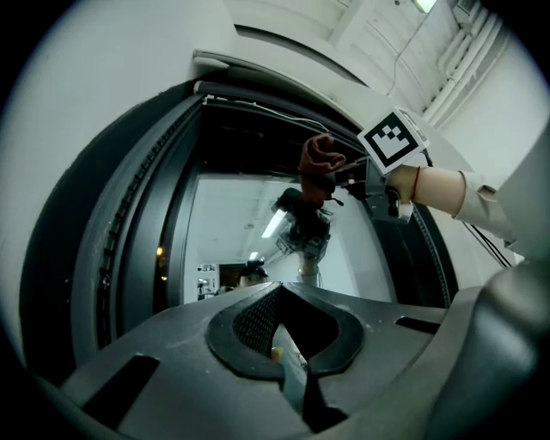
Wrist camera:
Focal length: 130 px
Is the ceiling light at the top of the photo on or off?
The ceiling light is on.
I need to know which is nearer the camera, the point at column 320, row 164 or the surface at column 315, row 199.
The point at column 320, row 164
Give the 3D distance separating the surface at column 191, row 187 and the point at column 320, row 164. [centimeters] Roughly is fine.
28 cm
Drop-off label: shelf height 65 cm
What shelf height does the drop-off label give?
65 cm
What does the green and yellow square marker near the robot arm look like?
The square marker is actually black and white, with a blocky pattern.
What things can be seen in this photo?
There are dark gripper jaws, a robot arm, a patterned square marker, a dark reddish object, a reflective panel in a dark frame, cables, white walls and ceiling pipes.
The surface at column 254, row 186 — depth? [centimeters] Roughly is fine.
198 cm
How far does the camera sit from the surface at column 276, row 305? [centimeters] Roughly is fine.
10 cm
